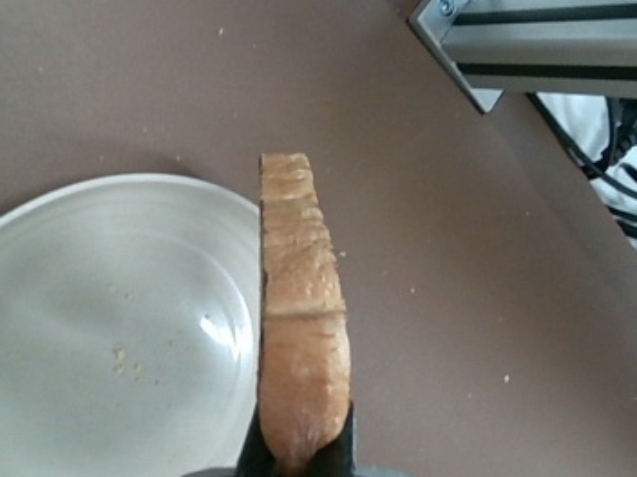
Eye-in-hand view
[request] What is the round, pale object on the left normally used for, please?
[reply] Holding or serving food
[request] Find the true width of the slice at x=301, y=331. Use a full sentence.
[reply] The physical width of the slice at x=301, y=331 comes out to 17 millimetres.
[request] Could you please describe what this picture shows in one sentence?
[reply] A gripper holds a long, browned piece of what looks like bread above a brown surface, beside a pale round dish with a few crumbs in it, with a metal frame and dark cables at the upper right.
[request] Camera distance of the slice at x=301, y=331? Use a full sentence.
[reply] Relative to the camera, the slice at x=301, y=331 sits at a depth of 138 millimetres.
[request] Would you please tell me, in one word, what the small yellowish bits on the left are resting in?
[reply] Dish
